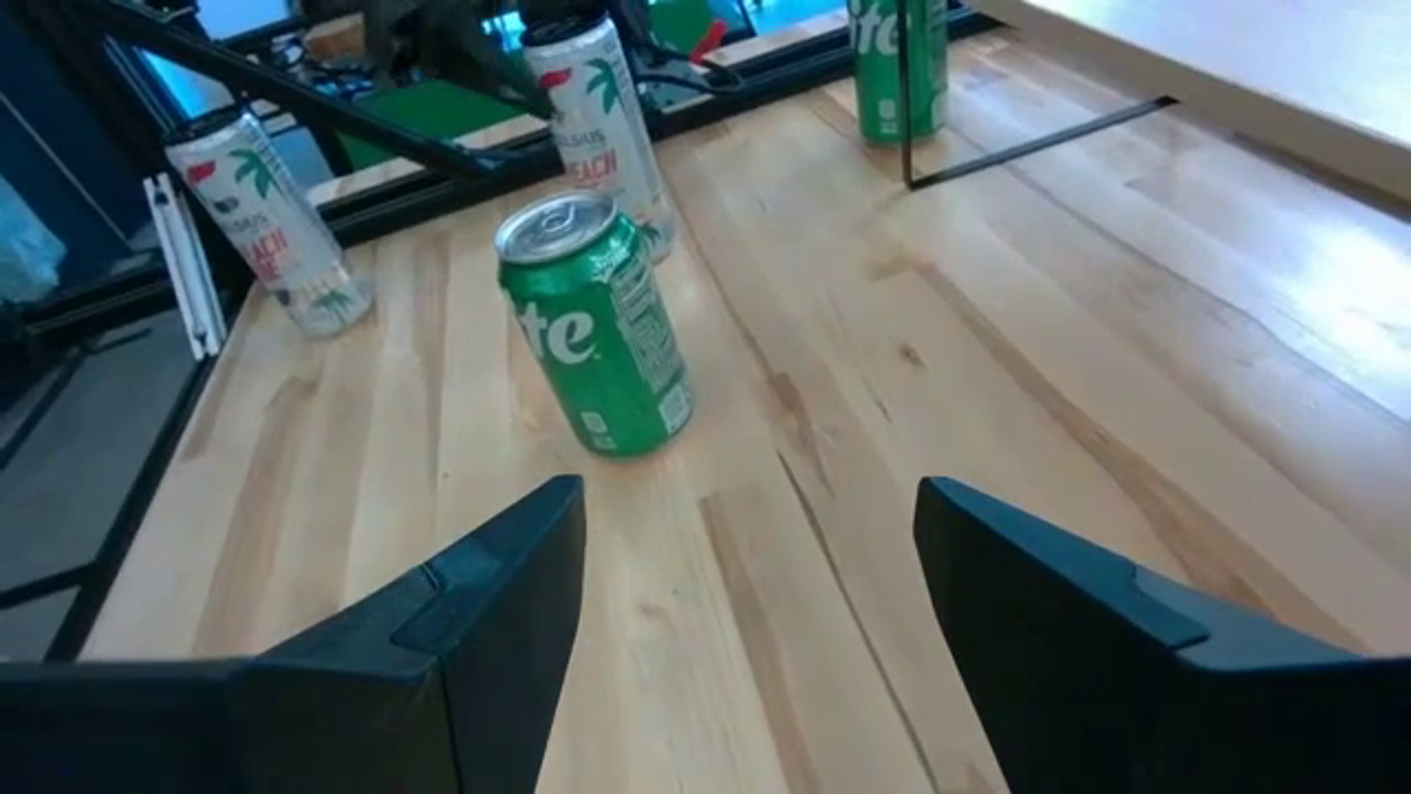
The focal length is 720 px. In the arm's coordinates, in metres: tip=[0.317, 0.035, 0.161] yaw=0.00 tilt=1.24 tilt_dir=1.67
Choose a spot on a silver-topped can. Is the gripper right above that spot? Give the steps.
Silver-topped can: pixel (576, 58)
Going straight down, the gripper lands: below the image
Offset right in the image ≈ -0.087 m
Offset up in the image ≈ 0.355 m
Image right, in the arm's axes = (cos(yaw), sin(yaw)) = (cos(0.00), sin(0.00)) = (1.000, 0.000)
Image up, in the arm's axes = (-sin(yaw), cos(yaw)) = (0.000, 1.000)
Move = offset right × image right + offset up × image up = -0.087 × (1.000, 0.000) + 0.355 × (0.000, 1.000) = (-0.087, 0.355) m
New position = tip + move = (0.317, 0.035) + (-0.087, 0.355) = (0.230, 0.390) m
Length of the move = √((-0.087)² + 0.355²) = 0.366 m
Lined up (within 0.02 m)? 0.366 ≥ 0.02, so no
